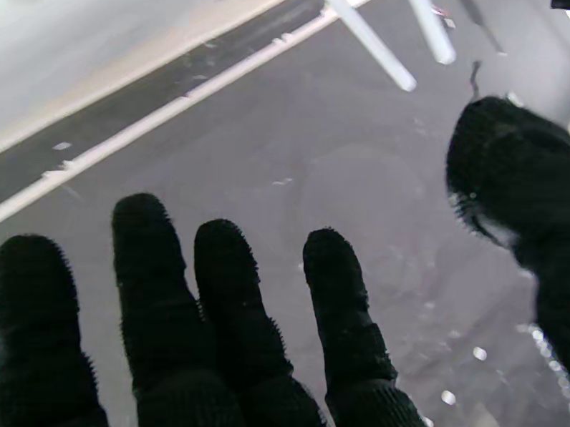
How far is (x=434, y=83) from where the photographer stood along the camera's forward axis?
68.9 centimetres

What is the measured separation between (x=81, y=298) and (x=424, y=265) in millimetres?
496

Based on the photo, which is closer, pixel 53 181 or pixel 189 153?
pixel 53 181

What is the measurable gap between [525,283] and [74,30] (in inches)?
31.36

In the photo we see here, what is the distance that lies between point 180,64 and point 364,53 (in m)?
0.297

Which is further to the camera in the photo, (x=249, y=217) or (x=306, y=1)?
(x=306, y=1)

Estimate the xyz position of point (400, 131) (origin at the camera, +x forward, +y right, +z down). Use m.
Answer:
(0.645, 0.193, -0.136)

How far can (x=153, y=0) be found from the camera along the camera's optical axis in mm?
387

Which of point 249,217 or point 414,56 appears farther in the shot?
point 414,56

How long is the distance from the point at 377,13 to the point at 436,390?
63.3 cm

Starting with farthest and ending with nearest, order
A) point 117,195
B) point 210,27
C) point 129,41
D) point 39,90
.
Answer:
point 210,27 > point 117,195 > point 129,41 > point 39,90

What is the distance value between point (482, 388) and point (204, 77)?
67.0 centimetres

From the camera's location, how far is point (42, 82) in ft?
1.235

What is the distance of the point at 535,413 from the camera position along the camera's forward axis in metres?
0.690

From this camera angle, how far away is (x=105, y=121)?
482 mm

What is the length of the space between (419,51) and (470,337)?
1.669ft

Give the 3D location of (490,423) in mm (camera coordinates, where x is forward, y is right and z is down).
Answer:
(649, 351, 360)

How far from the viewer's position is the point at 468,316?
0.659m

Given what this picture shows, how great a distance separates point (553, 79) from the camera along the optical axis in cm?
84.0

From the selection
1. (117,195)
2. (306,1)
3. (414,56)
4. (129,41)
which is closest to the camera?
(129,41)

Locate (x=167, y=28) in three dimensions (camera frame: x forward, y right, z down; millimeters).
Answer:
(470, -139, -220)

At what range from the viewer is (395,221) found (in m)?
0.622

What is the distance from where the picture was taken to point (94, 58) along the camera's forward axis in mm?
406
